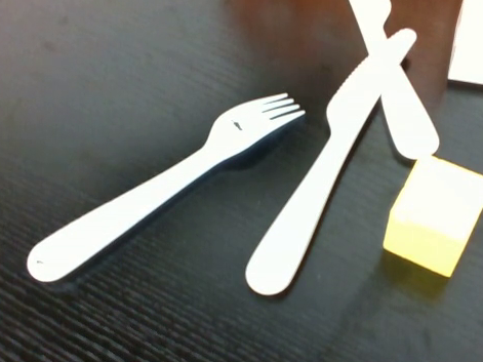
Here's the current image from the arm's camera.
> If the knife at (274,263) were pushed sideways until it fit snugly against the yellow cube at (443,198), which way would it travel in the photo, left or right?
(a) right
(b) left
a
> If the arm is centered on the yellow cube at (443,198) and needs to be centered on the fork at (240,128), does it move left or right in the camera view?
(a) right
(b) left
b
